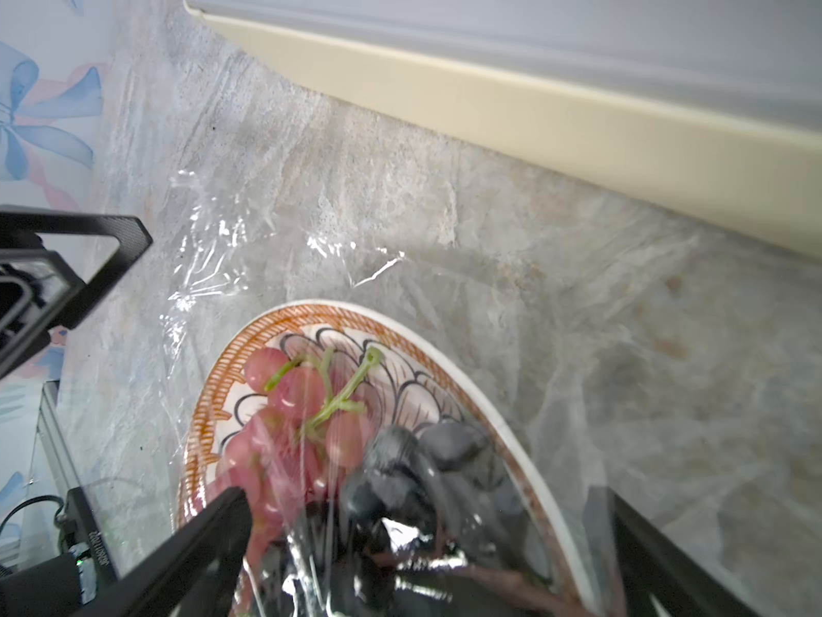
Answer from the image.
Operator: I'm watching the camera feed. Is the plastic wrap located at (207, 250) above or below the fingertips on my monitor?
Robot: above
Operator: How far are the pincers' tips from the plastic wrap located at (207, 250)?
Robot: 241 millimetres
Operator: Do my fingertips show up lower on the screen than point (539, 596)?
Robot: no
